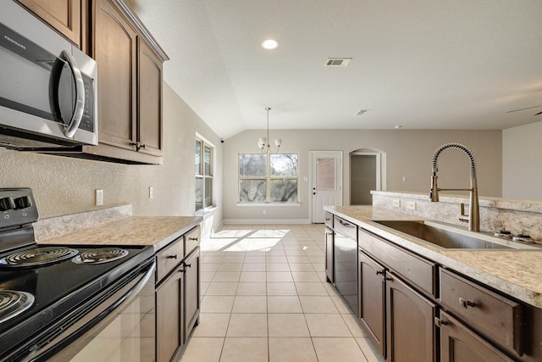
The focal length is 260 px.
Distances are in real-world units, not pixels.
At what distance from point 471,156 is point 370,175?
707 cm

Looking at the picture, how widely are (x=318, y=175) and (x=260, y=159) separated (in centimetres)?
168

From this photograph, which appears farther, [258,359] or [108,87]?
[258,359]

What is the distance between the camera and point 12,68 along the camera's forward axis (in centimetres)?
79

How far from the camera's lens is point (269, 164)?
7.18 metres

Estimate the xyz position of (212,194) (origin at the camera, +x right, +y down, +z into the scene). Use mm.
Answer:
(-1418, 327, 6148)

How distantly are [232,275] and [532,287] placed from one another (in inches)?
115

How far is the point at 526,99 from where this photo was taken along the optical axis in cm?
465

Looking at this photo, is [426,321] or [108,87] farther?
[108,87]

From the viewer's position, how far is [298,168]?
7129mm

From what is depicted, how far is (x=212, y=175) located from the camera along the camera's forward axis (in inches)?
241

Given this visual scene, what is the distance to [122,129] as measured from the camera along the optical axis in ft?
4.90

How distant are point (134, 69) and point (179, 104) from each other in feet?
5.95

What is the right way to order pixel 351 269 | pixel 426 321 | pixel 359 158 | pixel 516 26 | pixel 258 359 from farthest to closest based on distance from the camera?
pixel 359 158
pixel 516 26
pixel 351 269
pixel 258 359
pixel 426 321

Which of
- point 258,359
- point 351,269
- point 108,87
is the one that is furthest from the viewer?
point 351,269

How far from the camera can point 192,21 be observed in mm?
2209

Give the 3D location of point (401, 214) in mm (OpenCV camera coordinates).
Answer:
(1197, 310, 2334)

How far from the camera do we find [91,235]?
145cm

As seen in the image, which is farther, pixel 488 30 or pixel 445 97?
pixel 445 97

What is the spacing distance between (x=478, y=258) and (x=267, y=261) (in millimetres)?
3029

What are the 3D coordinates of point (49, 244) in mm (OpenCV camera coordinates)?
(-1082, 310, 1246)

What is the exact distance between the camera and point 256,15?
2.28 metres

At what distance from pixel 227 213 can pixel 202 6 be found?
17.9 ft
